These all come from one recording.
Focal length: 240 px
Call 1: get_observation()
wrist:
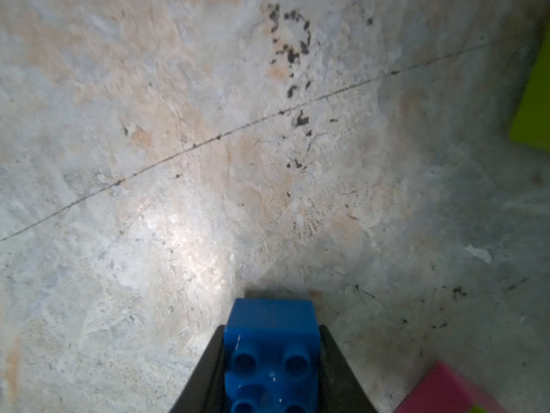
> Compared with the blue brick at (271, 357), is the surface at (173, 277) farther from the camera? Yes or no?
Yes
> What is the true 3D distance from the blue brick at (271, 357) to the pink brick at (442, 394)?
2.8 inches
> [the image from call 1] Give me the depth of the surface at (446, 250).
3.8 inches
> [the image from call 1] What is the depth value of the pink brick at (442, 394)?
3.8 inches
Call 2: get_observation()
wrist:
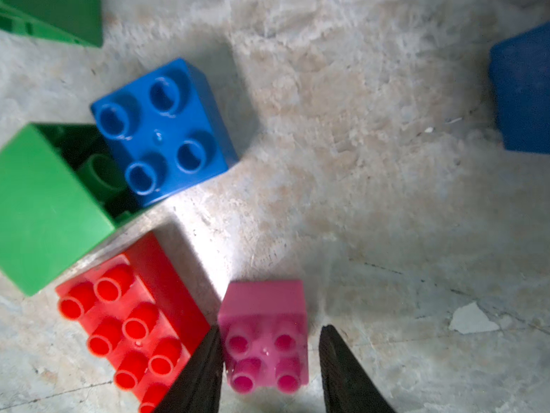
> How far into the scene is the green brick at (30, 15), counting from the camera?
2.1 inches
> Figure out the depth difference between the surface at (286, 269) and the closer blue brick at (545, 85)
1.4 inches
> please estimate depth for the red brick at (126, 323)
3.2 inches
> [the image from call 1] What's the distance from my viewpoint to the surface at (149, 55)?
3.4 inches
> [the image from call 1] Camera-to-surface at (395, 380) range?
4.1 inches
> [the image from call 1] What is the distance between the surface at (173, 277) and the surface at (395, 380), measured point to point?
4.1 inches
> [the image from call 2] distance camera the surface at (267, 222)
3.7 inches
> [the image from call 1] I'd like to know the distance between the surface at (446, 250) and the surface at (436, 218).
0.5 inches
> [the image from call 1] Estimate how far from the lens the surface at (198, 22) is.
3.3 inches
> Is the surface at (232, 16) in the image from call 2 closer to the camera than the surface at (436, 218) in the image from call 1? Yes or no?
Yes
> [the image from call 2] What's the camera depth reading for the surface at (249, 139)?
3.3 inches
